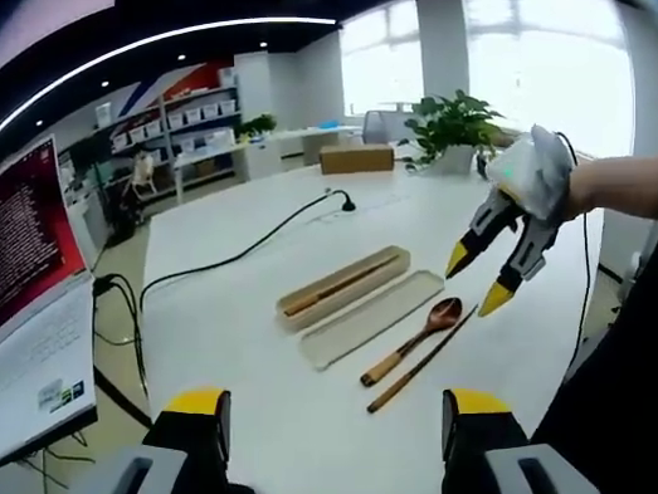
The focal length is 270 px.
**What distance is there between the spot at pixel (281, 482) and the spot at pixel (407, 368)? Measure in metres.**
Roughly 0.181 m.

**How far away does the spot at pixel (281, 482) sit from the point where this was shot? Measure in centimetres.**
Its depth is about 16.7 cm.

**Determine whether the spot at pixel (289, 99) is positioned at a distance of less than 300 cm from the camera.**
No

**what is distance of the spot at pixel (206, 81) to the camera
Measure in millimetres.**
Roughly 3481 mm from the viewpoint.

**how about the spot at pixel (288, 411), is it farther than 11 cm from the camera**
Yes

